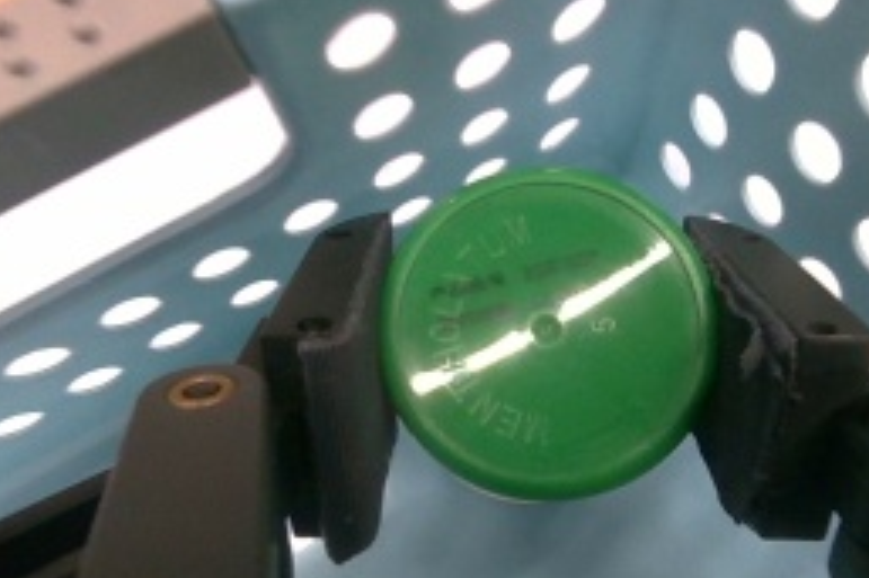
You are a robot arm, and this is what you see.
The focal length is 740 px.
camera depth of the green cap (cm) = 8.1
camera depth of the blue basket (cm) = 8.6
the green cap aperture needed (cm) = 3.6
